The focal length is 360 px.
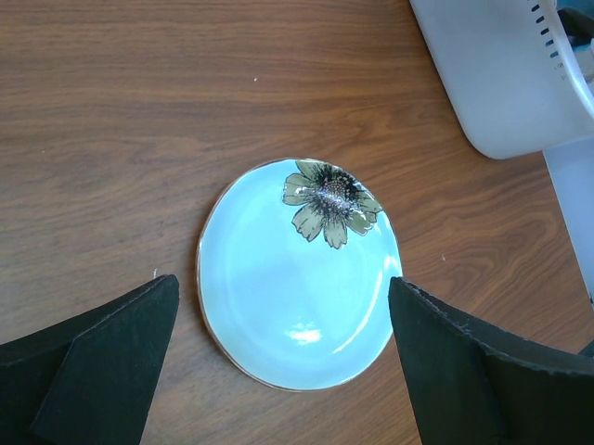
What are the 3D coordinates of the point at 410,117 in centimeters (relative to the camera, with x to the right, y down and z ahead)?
(12.7, -12.8, 42.7)

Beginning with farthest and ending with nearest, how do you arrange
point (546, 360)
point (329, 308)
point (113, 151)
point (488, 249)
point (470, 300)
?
point (488, 249) → point (470, 300) → point (329, 308) → point (113, 151) → point (546, 360)

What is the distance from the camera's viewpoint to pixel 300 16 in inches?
14.77

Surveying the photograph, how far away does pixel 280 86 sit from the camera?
13.77 inches

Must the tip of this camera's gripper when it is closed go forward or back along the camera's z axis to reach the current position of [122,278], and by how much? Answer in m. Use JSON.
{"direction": "forward", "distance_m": 0.113}

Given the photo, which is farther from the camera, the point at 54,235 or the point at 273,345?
the point at 273,345

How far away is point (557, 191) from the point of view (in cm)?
55.5

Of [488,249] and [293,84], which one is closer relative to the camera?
[293,84]

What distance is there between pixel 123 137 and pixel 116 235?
0.251 ft

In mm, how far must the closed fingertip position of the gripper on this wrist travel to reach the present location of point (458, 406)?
80

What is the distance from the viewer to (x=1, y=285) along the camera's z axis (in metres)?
0.229

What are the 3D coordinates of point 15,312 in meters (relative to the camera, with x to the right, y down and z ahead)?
(-0.185, 0.056, 0.230)

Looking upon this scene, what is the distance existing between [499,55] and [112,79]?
0.371 m

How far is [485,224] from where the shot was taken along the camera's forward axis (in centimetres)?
46.1

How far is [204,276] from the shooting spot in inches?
10.57

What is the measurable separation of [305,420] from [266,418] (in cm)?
3.7

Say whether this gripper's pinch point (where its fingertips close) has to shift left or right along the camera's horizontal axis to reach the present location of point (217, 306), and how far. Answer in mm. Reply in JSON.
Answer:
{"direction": "left", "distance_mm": 56}

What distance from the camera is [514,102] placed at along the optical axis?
383 millimetres

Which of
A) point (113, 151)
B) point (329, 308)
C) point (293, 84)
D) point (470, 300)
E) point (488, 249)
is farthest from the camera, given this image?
point (488, 249)

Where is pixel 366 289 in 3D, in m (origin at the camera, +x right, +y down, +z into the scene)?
(0.060, 0.061, 0.344)

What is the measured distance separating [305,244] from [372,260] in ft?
0.236

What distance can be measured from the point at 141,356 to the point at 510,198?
515 mm

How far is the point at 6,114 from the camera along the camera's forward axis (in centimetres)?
24.5

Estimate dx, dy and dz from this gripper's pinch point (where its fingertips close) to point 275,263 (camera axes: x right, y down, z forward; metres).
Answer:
(-0.016, 0.008, 0.161)

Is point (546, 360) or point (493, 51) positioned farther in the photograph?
point (493, 51)

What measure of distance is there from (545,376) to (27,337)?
10.6 cm

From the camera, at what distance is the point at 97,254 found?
256 millimetres
